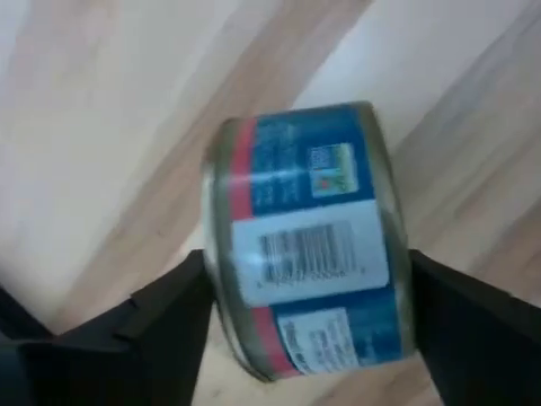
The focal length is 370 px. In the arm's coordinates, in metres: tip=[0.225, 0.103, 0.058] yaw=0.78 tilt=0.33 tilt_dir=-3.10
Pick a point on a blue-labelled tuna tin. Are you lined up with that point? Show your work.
Blue-labelled tuna tin: pixel (304, 236)
Where the gripper would land: (305, 270)
Offset right in the picture ≈ 0.004 m
Offset up in the picture ≈ 0.017 m
Picture right, in the arm's axes = (cos(yaw), sin(yaw)) = (cos(0.78), sin(0.78)) = (0.711, 0.703)
Picture up, in the arm's axes = (-sin(yaw), cos(yaw)) = (-0.703, 0.711)
Move = offset right × picture right + offset up × picture up = 0.004 × (0.711, 0.703) + 0.017 × (-0.703, 0.711) = (-0.009, 0.015) m
Target = tip + move = (0.225, 0.103) + (-0.009, 0.015) = (0.216, 0.118) m
Length of the move = √((-0.009)² + 0.015²) = 0.017 m
Lined up (within 0.02 m)? 0.017 < 0.02, so yes
